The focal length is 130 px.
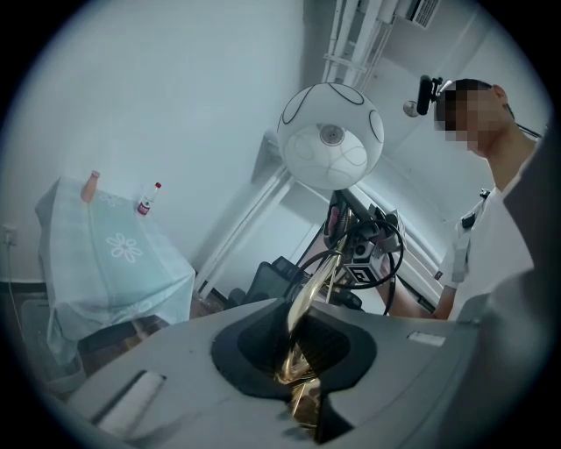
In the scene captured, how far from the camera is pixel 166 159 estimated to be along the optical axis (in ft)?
2.049

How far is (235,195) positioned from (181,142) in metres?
0.981

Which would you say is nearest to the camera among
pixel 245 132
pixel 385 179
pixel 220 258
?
pixel 245 132

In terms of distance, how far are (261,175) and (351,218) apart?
70.04 inches

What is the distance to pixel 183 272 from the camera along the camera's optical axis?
529 millimetres

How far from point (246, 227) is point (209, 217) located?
455 millimetres

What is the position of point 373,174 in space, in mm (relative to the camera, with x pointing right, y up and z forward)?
(1386, 775, 1715)

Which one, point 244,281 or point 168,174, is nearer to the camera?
point 168,174

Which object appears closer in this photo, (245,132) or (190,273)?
(190,273)

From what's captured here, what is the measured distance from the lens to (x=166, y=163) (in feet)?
2.106

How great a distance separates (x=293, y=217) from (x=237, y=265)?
0.934 m

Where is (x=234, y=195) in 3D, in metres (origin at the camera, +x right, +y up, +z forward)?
(-0.616, 0.379, 1.610)

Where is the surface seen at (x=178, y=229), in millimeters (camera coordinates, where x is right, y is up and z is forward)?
(-994, -43, 1070)

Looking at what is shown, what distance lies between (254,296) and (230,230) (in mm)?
778

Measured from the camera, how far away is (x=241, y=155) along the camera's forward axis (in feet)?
4.135

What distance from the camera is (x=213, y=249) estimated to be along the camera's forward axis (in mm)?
1559

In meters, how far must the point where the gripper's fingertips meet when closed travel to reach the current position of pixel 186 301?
0.785

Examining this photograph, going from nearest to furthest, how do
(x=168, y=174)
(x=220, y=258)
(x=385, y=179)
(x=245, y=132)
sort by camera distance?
(x=168, y=174)
(x=245, y=132)
(x=220, y=258)
(x=385, y=179)

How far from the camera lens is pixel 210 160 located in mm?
969

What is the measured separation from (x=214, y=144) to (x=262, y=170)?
96.5cm

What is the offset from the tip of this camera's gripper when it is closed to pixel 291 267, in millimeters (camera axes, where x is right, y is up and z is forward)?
(76, -360, 1146)

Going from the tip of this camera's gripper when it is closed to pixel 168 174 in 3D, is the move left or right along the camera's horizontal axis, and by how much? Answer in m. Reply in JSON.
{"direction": "left", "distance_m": 0.787}

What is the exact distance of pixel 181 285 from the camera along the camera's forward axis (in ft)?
1.651

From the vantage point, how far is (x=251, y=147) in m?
1.303

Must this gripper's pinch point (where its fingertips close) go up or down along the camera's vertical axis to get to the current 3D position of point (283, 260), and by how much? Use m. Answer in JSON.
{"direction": "down", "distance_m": 0.300}

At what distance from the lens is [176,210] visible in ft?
3.118

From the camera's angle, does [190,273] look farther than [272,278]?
No
